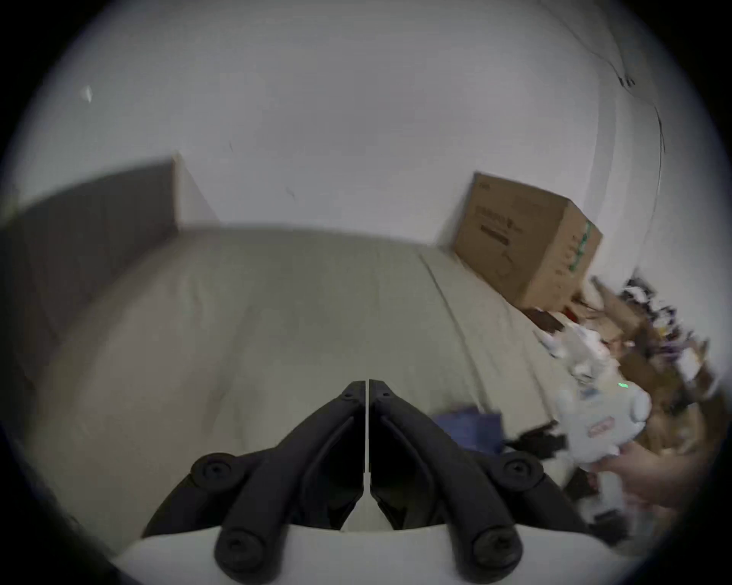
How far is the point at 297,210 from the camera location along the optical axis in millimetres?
943

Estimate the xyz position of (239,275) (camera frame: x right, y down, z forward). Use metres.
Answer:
(-0.352, -0.050, 0.536)

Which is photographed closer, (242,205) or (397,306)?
(397,306)

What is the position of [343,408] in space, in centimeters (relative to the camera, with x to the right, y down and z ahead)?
(-1.0, 4.7, 8.1)

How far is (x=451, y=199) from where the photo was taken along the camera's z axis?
1.067 meters

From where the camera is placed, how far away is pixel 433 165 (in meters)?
0.940

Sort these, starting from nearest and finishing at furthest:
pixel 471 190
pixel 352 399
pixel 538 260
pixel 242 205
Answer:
pixel 352 399 → pixel 538 260 → pixel 242 205 → pixel 471 190

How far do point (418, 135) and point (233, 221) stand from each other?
0.986 meters

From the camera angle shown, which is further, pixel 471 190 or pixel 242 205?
pixel 471 190

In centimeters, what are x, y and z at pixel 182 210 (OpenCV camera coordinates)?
(-90.9, -41.1, 76.8)

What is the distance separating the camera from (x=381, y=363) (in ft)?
1.287

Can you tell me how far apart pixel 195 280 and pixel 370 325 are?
488 mm

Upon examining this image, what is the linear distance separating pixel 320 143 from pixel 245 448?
1041mm

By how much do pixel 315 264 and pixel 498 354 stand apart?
59.6 cm

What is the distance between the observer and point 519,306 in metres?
0.756

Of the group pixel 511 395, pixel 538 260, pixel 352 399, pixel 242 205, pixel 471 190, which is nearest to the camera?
pixel 352 399

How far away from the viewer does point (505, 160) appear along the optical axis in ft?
3.149

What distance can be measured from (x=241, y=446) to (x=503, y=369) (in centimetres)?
54.1

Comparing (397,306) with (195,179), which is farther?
(195,179)

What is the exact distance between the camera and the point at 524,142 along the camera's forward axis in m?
0.890

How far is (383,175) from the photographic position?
933 millimetres

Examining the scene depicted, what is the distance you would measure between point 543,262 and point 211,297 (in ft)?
3.559

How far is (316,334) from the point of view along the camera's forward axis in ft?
1.383
